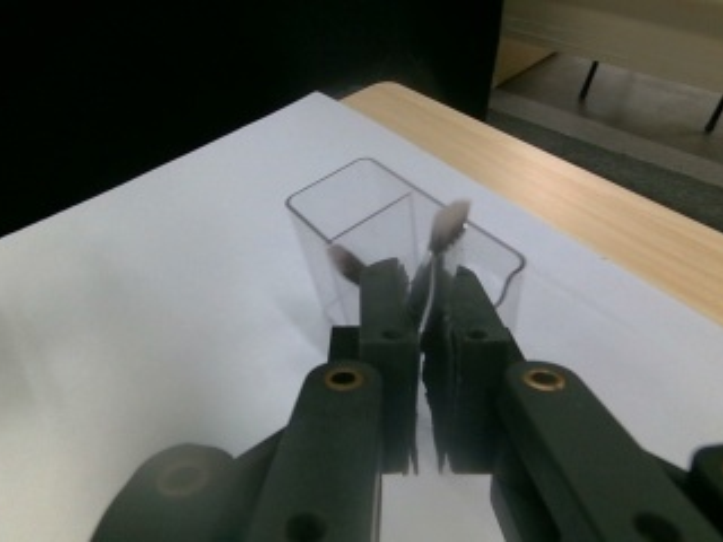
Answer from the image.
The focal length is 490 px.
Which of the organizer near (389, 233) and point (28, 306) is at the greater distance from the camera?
point (28, 306)
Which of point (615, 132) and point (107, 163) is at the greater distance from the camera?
point (615, 132)
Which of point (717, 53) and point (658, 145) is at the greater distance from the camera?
point (658, 145)
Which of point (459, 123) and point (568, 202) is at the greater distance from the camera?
point (459, 123)
